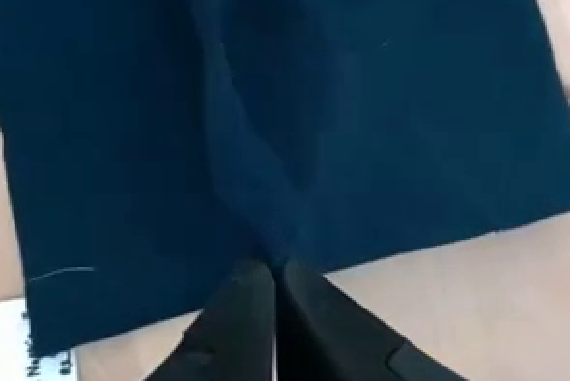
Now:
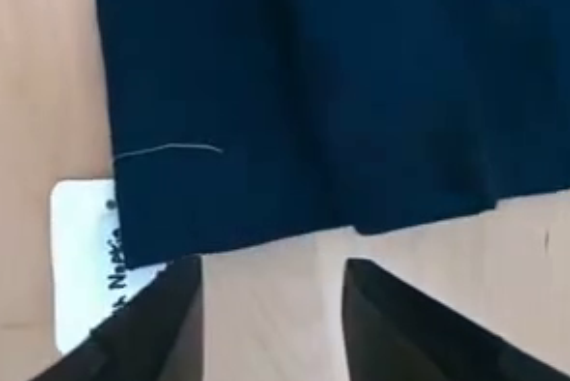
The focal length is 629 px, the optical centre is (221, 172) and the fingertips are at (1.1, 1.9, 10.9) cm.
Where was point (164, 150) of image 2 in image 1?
[58, 273]
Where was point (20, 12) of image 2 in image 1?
out of view
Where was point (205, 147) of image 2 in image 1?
[87, 269]
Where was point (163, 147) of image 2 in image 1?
[58, 272]
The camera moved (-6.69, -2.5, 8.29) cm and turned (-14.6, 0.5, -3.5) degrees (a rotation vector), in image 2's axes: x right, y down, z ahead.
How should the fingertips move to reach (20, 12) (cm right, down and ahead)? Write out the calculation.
In image 1: out of view, so can't triangulate
Estimated depth ≈ 16.5 cm
Right of the camera = (x - centre x) · depth / focal length = (20 - 221) · 16.5 / 629 = -5.3 cm
Down from the camera = (y - centre y) · depth / focal length = (12 - 172) · 16.5 / 629 = -4.2 cm
From the fingertips = (right, down, depth) - fingertips = (-5.3, -4.2, 16.5) - (1.1, 1.9, 10.9) = (-6.4, -6.1, 5.6) cm
Is that point where the fingertips would close? no
